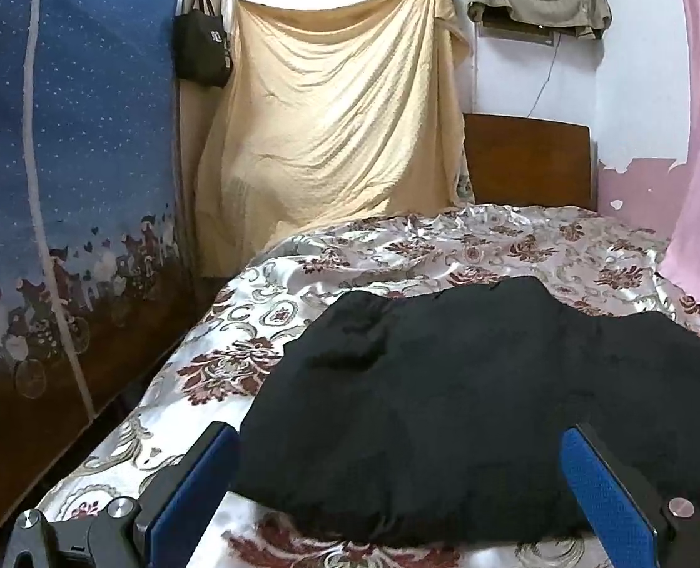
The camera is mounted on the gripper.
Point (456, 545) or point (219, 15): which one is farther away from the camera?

point (219, 15)

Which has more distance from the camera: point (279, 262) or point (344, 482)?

point (279, 262)

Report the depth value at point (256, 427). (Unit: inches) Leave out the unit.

10.7

